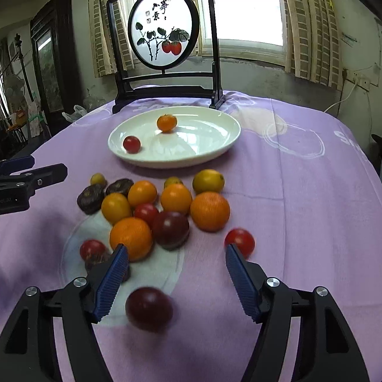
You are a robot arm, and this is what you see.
Q: Could you estimate how far the table near column 309, row 205 is from the camera in cm? Just the number.
A: 21.5
Q: please estimate depth for the spot at column 266, row 82
Measure in cm. Just the number.
A: 87.4
Q: Along the camera's depth axis, how much farther is the white oval plate near column 215, row 152 than the dark purple plum near column 148, row 308 in cm? Just the number.
A: 14.5
Q: Camera-to-spot at column 144, row 278 range in cm? Just the number.
A: 16.1
Q: More than 60cm between the camera and the spot at column 179, row 140? True or false?
A: False.
Q: Say the depth of the spot at column 119, row 68. Measure in cm. Just the number.
A: 49.4
Q: What's the z-distance of the spot at column 299, row 129 from the camera in cm? Just the number.
A: 36.8
Q: Quick check: how far is the dark purple plum near column 148, row 308 from the table near column 309, row 205 in cm? Just the number.
A: 23.3
